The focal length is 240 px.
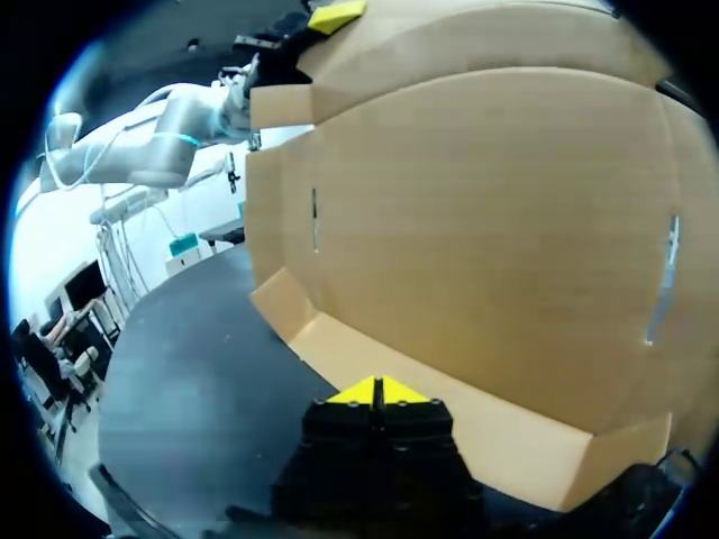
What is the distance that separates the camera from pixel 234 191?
1674 mm

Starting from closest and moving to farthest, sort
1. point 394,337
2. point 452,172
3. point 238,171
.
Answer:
point 452,172
point 394,337
point 238,171

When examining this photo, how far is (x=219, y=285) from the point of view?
30.0 cm

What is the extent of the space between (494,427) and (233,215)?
9.088 ft

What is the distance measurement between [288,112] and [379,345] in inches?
6.79

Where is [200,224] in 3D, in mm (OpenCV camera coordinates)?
(-1915, -705, 1979)

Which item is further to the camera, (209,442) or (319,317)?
(319,317)

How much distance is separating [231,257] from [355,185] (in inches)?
17.31

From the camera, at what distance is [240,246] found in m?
0.537

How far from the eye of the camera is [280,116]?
12.1cm

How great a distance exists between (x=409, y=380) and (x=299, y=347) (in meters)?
0.083

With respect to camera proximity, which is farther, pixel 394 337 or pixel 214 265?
pixel 214 265

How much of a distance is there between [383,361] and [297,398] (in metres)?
0.055

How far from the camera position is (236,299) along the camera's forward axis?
247mm

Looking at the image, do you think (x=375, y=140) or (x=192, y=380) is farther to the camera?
(x=192, y=380)

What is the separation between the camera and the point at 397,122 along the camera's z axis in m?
0.089

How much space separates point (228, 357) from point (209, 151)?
2.243 meters

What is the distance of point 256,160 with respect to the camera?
0.169 m

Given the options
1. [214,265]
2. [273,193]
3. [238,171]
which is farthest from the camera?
[238,171]

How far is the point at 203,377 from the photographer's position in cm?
13.2

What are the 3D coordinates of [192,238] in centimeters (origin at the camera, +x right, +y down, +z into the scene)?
(-196.5, -53.5, 192.3)

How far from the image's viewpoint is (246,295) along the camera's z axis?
251 millimetres

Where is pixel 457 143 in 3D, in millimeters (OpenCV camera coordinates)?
(31, -56, 74)
